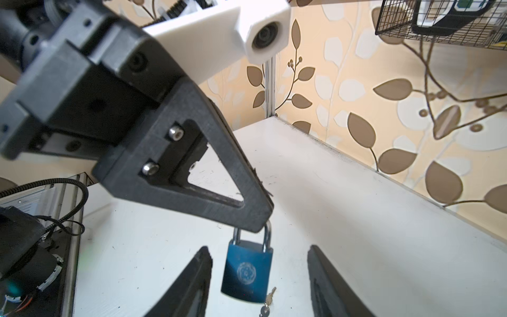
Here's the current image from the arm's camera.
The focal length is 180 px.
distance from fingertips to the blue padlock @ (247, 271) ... 0.9 centimetres
